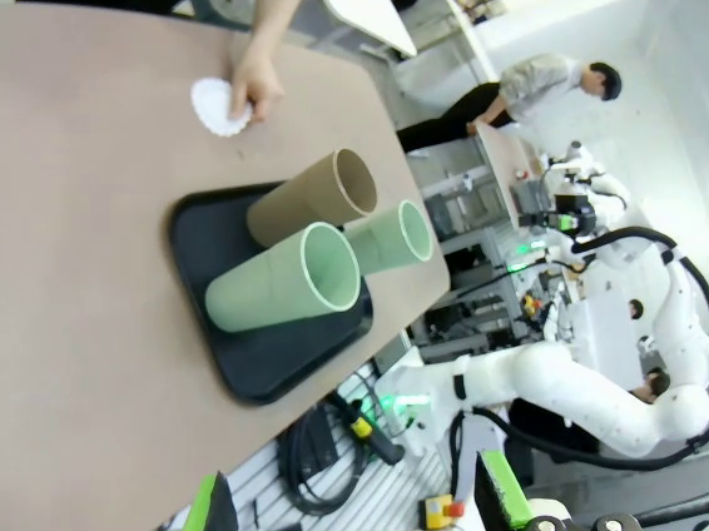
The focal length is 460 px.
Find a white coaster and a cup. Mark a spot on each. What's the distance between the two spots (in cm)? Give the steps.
White coaster: at (209, 93), depth ≈ 58.4 cm
Cup: at (335, 193), depth ≈ 49.8 cm
Offset across the image ≈ 24.7 cm
Depth offset = 58.4 - 49.8 = 8.6 cm
Distance = √(offset across the image² + depth offset²) = √(24.7² + 8.6²) = 26.2 cm
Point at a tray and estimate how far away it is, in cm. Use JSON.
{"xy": [262, 362], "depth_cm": 54.8}
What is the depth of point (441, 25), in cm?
329.3
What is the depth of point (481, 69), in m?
3.027
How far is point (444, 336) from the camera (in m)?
2.710
